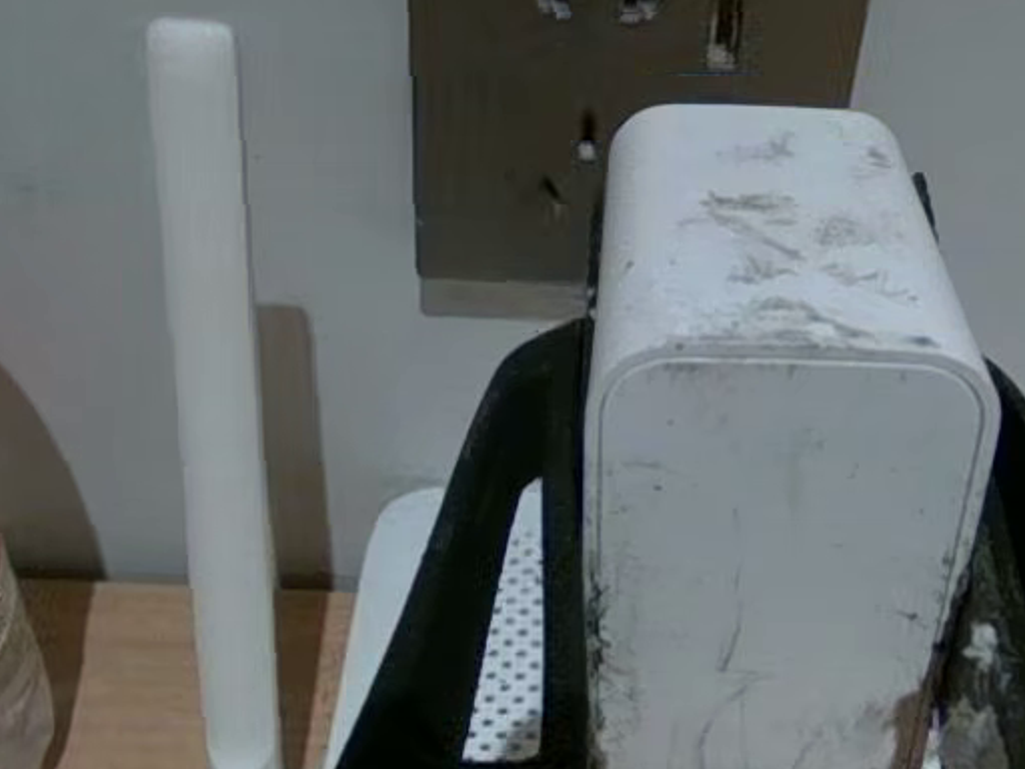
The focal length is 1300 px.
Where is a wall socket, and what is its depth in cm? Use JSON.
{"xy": [635, 75], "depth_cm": 24.8}
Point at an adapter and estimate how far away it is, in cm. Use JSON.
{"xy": [781, 451], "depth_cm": 8.9}
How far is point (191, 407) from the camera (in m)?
0.22
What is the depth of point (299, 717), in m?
0.31
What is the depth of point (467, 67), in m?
0.24
